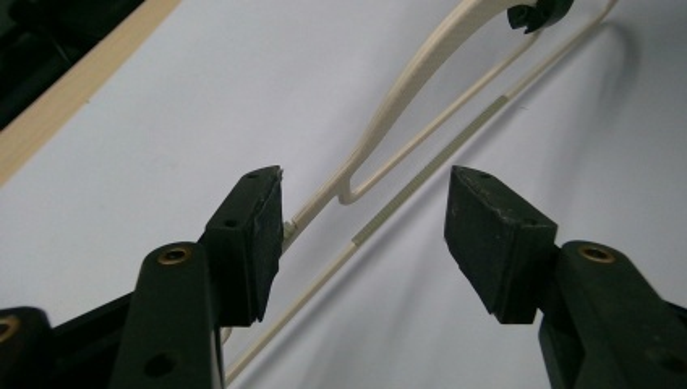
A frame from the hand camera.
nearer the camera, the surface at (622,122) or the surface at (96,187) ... the surface at (622,122)
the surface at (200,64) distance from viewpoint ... 339 mm
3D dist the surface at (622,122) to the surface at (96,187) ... 400 mm
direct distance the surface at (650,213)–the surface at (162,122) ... 365 mm
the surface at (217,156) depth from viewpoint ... 281 mm
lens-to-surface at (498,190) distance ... 92 mm
